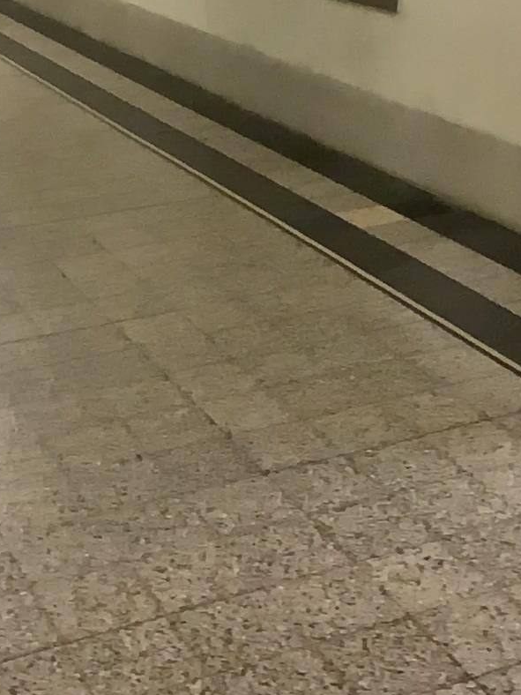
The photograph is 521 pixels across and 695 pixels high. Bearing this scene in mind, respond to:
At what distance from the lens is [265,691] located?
2.48m

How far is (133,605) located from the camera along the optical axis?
2.72 metres

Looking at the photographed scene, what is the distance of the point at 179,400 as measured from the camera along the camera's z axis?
11.6ft

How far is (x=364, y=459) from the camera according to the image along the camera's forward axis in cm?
325

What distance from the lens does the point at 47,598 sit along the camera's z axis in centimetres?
274

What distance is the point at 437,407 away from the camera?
3.49 meters

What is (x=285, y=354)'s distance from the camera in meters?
3.81

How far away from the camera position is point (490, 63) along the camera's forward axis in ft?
15.3

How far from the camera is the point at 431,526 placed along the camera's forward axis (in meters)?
2.97
